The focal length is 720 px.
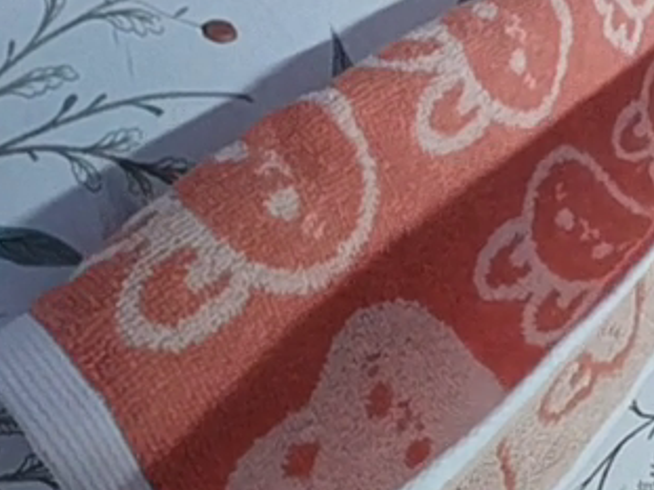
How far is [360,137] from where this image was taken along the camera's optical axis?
0.157m

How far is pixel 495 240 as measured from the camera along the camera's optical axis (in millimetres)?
176

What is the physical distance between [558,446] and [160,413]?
12.6 centimetres

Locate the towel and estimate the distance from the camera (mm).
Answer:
[415, 303], 163 mm

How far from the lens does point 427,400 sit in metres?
0.157

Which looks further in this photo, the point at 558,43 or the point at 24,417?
the point at 558,43

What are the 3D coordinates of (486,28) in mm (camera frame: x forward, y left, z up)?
(178, -42, 56)

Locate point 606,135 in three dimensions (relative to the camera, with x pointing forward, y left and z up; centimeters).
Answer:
(20.1, -8.3, 3.2)

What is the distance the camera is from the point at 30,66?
0.427ft

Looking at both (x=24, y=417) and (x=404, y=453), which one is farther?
(x=404, y=453)

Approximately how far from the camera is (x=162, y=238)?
0.438 feet

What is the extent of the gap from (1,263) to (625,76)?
18.7cm

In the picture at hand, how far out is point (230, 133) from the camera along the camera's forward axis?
0.152m

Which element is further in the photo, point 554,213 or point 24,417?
point 554,213

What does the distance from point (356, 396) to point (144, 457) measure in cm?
4.8

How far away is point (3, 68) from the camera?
0.127 meters

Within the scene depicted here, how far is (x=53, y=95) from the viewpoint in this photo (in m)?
0.133
